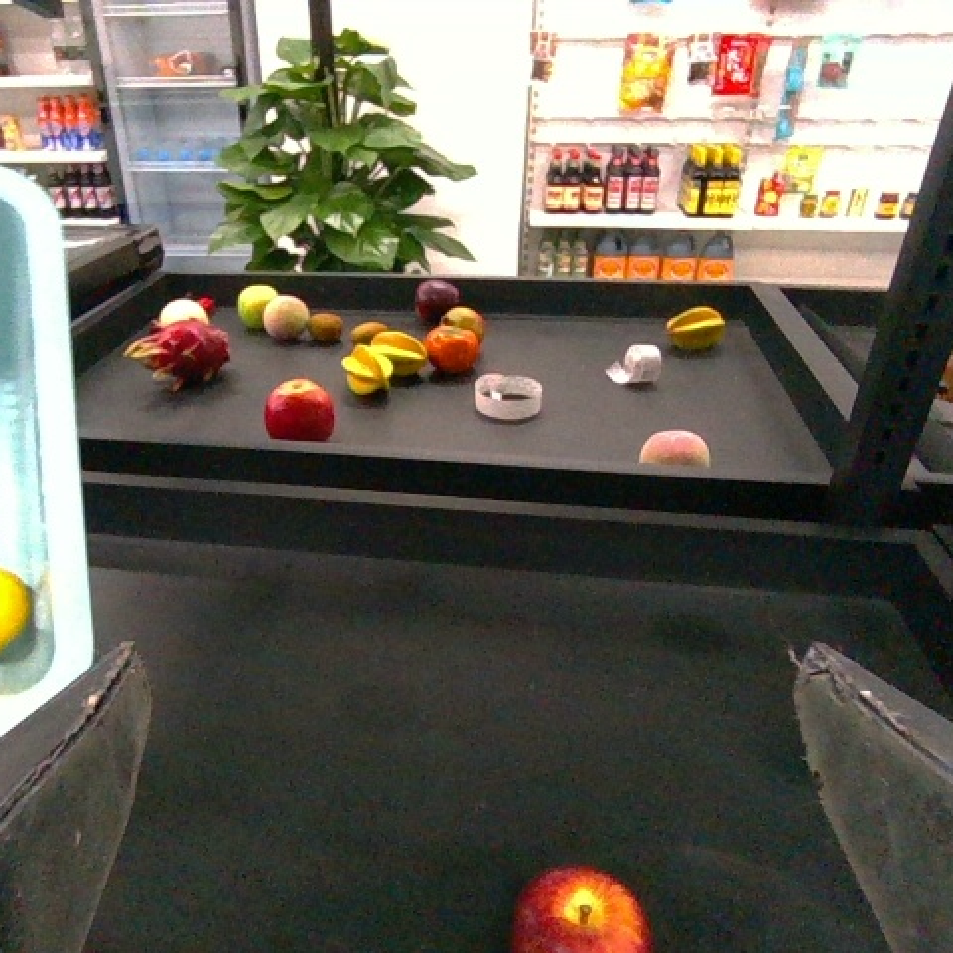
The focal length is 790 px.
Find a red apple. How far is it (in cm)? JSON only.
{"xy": [572, 912], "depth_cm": 45.7}
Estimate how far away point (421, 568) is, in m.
0.83
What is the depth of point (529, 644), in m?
0.73
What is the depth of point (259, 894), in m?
0.53
